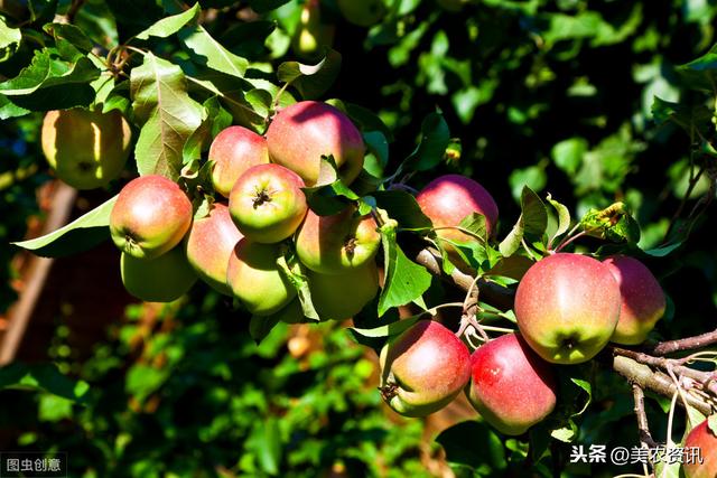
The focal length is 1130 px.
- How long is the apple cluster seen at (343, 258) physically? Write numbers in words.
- Sixteen inches.
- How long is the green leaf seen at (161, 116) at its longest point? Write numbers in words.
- Three inches.
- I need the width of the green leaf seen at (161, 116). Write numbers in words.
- Two inches.
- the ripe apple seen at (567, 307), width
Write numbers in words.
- Three inches.
